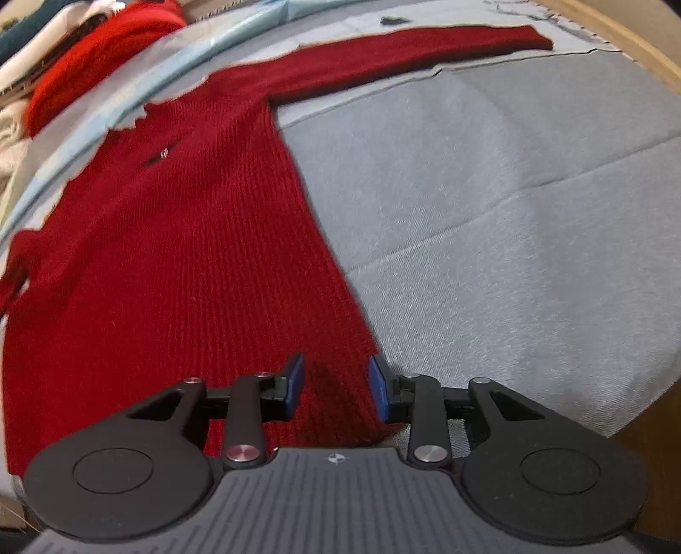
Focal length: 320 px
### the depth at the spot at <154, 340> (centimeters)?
21.5 cm

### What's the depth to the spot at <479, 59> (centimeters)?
30.6 cm

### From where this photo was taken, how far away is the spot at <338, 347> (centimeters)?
19.0 cm

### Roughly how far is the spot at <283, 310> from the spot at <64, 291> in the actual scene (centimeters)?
30.3 cm

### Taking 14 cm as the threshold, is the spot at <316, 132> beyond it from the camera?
Yes

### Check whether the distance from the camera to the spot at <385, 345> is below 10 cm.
No

